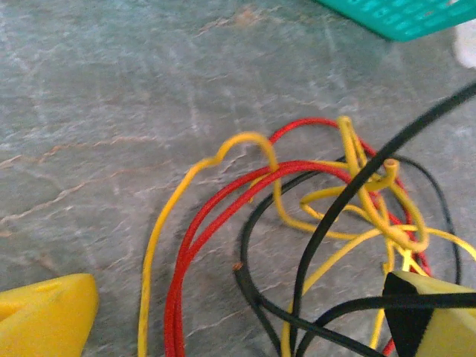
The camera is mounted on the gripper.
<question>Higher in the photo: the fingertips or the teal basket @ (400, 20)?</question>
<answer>the teal basket @ (400, 20)</answer>
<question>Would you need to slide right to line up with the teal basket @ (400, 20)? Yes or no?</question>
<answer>yes</answer>
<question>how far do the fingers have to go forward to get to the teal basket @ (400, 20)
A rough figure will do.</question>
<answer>14 cm</answer>
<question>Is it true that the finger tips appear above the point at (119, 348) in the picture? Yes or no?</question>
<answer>yes</answer>
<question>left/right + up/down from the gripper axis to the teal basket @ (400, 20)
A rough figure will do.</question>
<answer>10 cm right, 8 cm up</answer>
